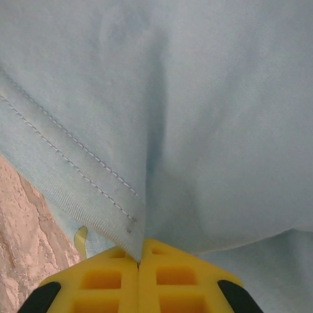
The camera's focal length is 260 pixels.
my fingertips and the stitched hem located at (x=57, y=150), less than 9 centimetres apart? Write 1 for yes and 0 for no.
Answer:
1
